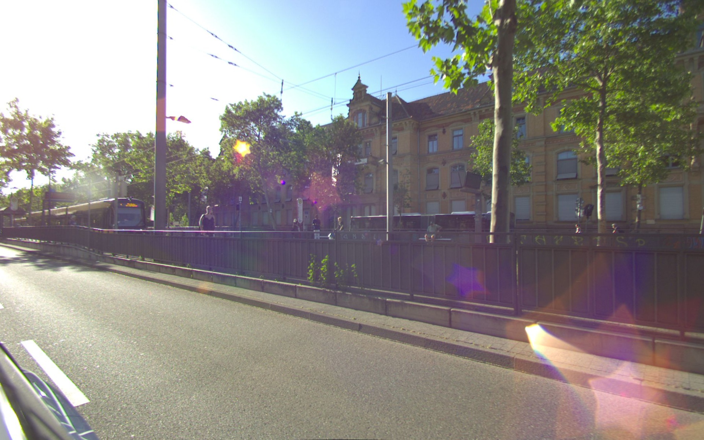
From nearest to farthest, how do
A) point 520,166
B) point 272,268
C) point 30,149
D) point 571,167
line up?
point 272,268 → point 520,166 → point 30,149 → point 571,167

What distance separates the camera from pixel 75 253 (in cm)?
1654

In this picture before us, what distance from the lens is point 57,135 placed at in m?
31.0

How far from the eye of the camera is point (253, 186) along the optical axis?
48488mm

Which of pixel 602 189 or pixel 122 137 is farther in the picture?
pixel 122 137

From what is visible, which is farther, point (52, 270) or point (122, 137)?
point (122, 137)

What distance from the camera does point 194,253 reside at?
30.3ft

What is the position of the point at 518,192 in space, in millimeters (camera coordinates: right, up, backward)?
(17705, 2597, -37661)

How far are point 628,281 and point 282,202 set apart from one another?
6090 centimetres

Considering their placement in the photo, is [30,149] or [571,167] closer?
[30,149]

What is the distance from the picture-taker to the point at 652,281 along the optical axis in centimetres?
340

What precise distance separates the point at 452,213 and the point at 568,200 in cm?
1121

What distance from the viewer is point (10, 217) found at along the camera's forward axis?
108ft

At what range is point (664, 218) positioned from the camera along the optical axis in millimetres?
28874

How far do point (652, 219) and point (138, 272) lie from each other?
35539mm

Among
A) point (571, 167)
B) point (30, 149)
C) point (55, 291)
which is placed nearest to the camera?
point (55, 291)

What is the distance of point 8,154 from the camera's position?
94.4ft

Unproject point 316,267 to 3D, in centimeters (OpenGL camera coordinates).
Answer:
(-52, -82, -637)

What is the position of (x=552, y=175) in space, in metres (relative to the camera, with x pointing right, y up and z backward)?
(20.07, 4.08, -35.69)

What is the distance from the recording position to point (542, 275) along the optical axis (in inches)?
157

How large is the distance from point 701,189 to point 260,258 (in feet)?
114

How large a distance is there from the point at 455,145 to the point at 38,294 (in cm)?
4274

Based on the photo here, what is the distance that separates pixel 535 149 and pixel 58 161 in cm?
4312
